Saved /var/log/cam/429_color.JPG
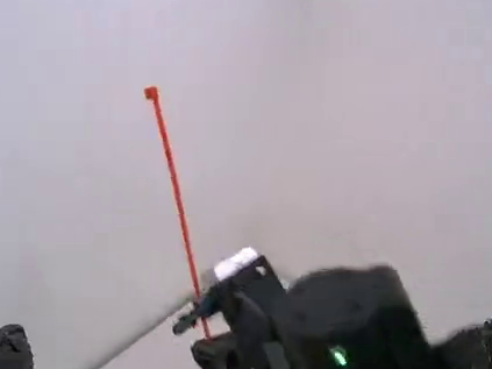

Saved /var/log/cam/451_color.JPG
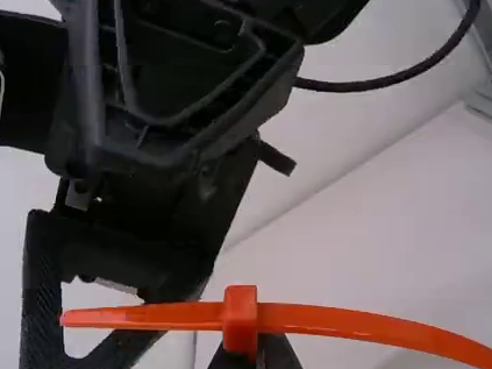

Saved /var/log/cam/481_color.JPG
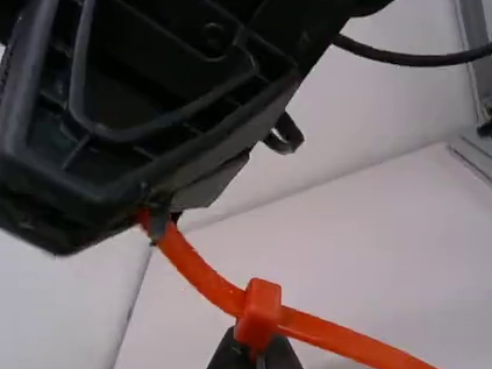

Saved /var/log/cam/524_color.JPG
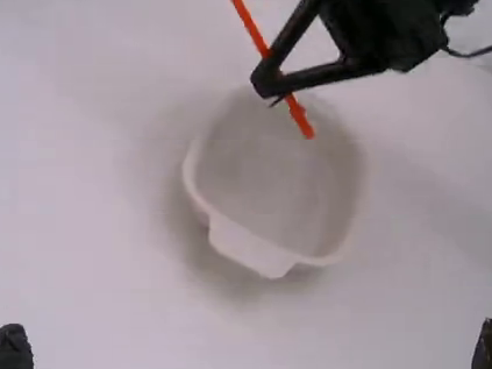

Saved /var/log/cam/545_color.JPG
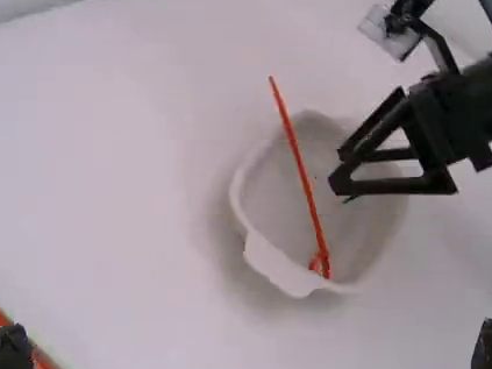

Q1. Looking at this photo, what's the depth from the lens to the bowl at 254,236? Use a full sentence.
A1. The depth of the bowl at 254,236 is 33.7 centimetres.

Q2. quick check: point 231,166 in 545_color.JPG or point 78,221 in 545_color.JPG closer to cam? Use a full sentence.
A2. Of point 231,166 in 545_color.JPG and point 78,221 in 545_color.JPG, the camera is closer to point 78,221 in 545_color.JPG.

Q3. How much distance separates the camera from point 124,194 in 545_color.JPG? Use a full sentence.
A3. The z-distance from the camera to point 124,194 in 545_color.JPG is 36.8 centimetres.

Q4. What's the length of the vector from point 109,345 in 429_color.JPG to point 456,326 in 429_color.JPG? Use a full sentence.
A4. The straight-line distance between point 109,345 in 429_color.JPG and point 456,326 in 429_color.JPG is 69.1 centimetres.

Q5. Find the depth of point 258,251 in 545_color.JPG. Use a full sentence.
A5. The z-distance from the camera to point 258,251 in 545_color.JPG is 33.1 centimetres.

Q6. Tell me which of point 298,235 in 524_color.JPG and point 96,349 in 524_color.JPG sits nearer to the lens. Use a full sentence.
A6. Of point 298,235 in 524_color.JPG and point 96,349 in 524_color.JPG, the camera is closer to point 96,349 in 524_color.JPG.

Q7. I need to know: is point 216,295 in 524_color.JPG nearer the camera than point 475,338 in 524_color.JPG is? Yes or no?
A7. Yes.

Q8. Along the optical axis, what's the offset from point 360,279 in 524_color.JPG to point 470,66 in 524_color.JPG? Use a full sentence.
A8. The range offset of point 470,66 in 524_color.JPG beyond point 360,279 in 524_color.JPG is 46.9 centimetres.

